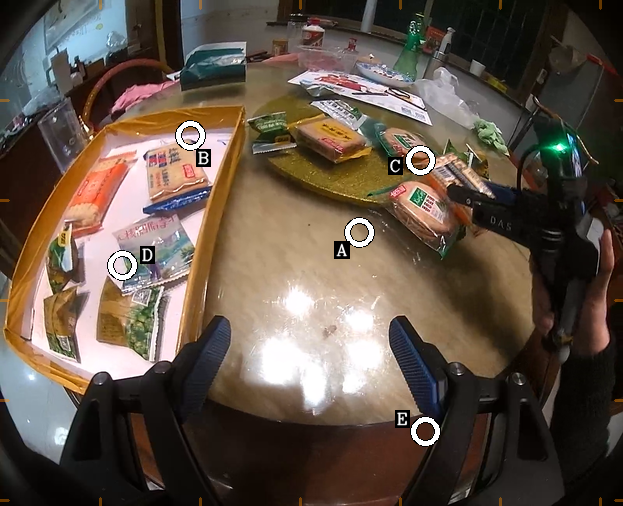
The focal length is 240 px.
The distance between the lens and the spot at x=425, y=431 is 15.1 cm.
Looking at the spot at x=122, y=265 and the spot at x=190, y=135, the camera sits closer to the spot at x=122, y=265.
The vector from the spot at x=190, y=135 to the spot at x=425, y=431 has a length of 42.4 cm.
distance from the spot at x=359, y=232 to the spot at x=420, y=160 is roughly 14.9 cm
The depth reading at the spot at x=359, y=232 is 25.4 cm.
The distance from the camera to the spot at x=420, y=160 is 28.5 cm.
